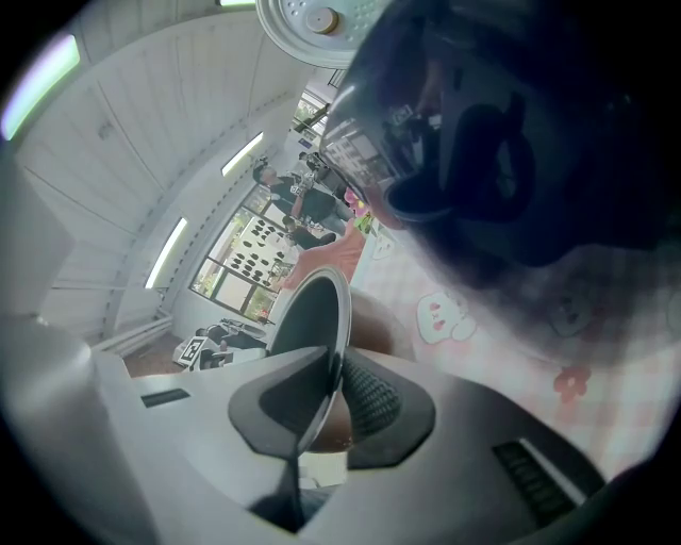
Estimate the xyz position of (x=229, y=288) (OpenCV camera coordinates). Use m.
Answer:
(-2.843, 0.490, 3.672)

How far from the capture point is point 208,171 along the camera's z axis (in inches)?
80.95

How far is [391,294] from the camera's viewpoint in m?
0.30

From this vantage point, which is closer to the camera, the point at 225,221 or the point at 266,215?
the point at 225,221

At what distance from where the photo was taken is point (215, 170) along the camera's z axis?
228.0 centimetres

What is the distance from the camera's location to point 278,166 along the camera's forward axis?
3959 millimetres

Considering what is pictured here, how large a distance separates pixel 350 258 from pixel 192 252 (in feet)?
13.48

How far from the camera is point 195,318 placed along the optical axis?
310.6 centimetres

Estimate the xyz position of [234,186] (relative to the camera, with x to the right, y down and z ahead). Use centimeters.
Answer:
(-280.2, -223.1, 357.5)

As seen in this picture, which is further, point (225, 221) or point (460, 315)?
point (225, 221)

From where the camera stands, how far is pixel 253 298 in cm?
396.8

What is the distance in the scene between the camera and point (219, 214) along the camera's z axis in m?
3.42

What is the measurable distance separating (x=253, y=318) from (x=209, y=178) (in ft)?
11.32

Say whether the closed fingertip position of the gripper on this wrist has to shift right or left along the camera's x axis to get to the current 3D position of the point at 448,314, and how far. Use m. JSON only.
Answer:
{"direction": "right", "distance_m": 0.154}

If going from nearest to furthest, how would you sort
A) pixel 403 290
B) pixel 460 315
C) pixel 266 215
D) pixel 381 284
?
pixel 460 315 → pixel 403 290 → pixel 381 284 → pixel 266 215

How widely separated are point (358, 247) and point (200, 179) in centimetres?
292.3

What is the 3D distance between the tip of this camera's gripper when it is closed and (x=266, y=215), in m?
4.88

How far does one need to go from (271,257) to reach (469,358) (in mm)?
4613

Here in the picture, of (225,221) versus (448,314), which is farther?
(225,221)

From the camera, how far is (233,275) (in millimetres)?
3748

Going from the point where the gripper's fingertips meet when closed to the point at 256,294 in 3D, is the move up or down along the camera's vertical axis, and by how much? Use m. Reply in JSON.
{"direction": "down", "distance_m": 0.599}

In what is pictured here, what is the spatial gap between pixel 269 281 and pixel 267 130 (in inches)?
150.81

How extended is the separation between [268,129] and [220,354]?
458.3 centimetres

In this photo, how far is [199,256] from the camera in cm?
323.4

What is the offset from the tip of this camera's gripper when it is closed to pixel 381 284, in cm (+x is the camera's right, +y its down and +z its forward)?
(9.7, -2.1, 23.1)

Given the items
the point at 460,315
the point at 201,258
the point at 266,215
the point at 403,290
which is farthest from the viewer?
the point at 266,215

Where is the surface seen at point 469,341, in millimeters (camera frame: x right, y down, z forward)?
(153, 83, 148)
